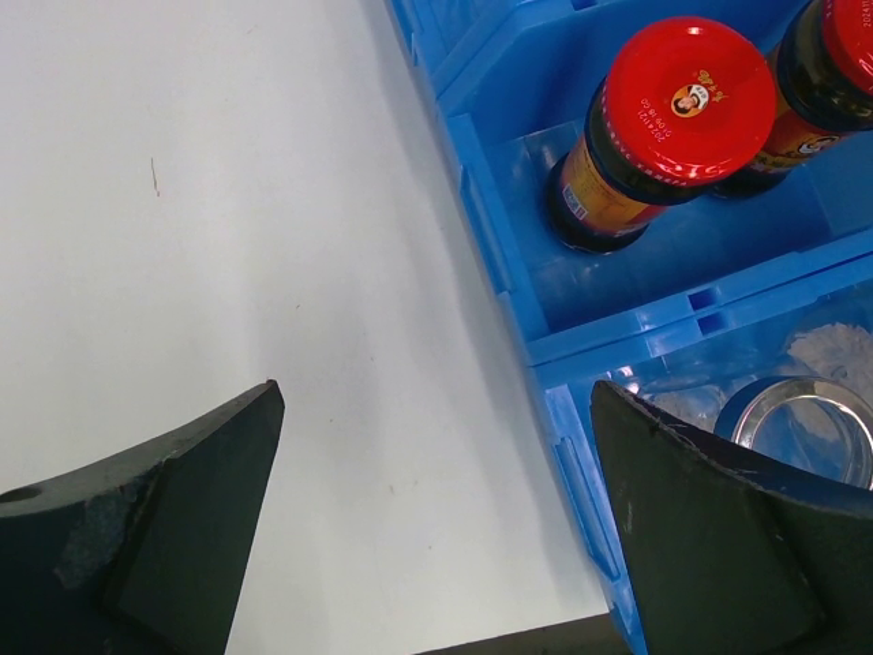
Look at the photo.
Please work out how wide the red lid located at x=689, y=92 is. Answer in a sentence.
The real-world width of the red lid located at x=689, y=92 is close to 6.5 centimetres.

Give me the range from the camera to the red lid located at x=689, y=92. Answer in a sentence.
The distance between the lens and the red lid located at x=689, y=92 is 20.4 centimetres.

